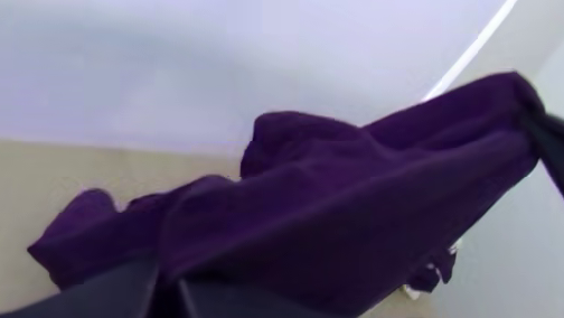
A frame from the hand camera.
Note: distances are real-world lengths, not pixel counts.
What's the as-the-crow-flies distance from point 53,213 to point 330,97? Tell me briefly.
Answer: ~619 millimetres
What's the distance from my viewpoint to point 53,213? Tell me briefly.
Answer: 365 millimetres or so.
Estimate how far from the lens point 27,273 is. Tell me briefly.
Answer: Maybe 301 millimetres.
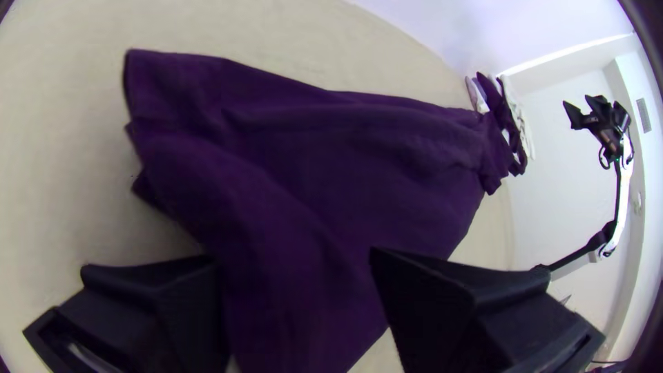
What's the as-the-crow-flies distance from the shirt @ 331,179 to point 284,162? Tell me briefly.
Answer: ~33 millimetres
What's the distance from my viewpoint to the shirt @ 331,179? Tell me briefly.
Answer: 143 millimetres or so.
Estimate how far from the lens point 337,319 is. Tell me briefly.
Answer: Maybe 125 millimetres.
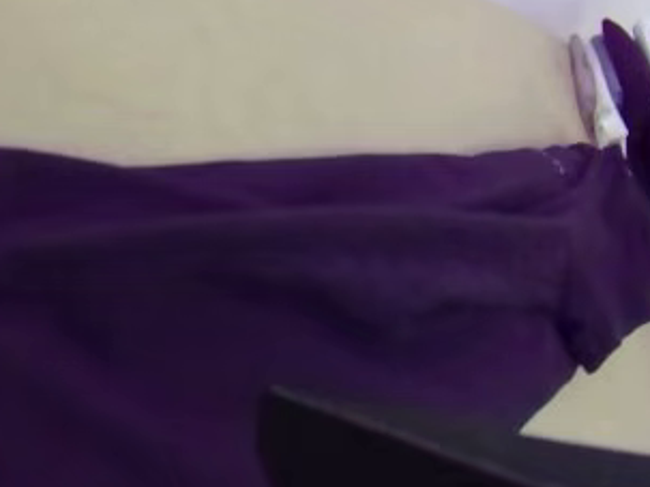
What's the as-the-crow-flies distance from the shirt @ 183,359 to point 584,316? Tell me briefly.
Answer: ~358 millimetres
What's the distance from my viewpoint to the shirt @ 183,359? Tell me briefly.
Answer: 256 millimetres or so.
Estimate how far from the lens point 275,194 is. Tell me briefly.
Answer: Maybe 317 millimetres.
